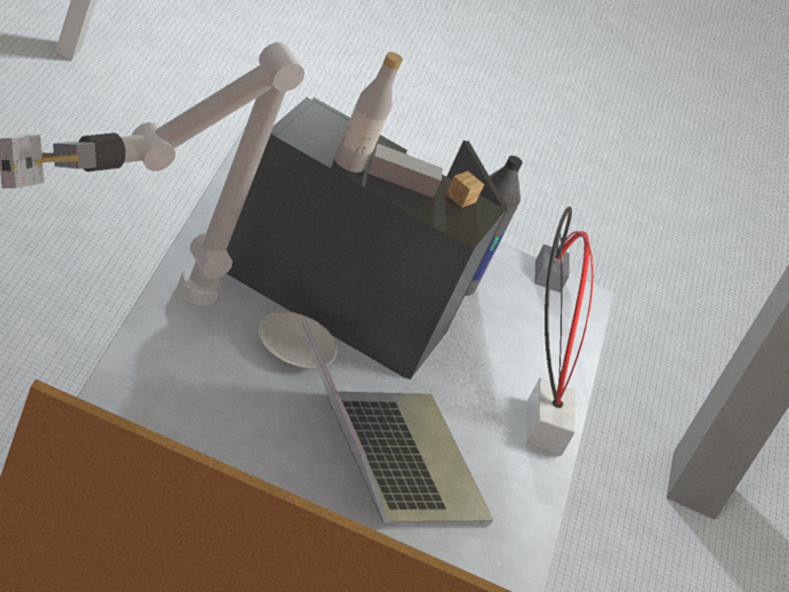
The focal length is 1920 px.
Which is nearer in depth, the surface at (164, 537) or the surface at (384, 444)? the surface at (164, 537)
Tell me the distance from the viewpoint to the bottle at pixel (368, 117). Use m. 3.37 metres
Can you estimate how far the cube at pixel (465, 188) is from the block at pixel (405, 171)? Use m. 0.11 metres
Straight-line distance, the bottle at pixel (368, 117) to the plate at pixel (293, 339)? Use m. 0.45 metres
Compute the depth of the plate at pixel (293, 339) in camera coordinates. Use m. 3.53 metres
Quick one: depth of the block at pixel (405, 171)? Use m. 3.44 metres
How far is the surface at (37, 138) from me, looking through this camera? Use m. 3.14 metres
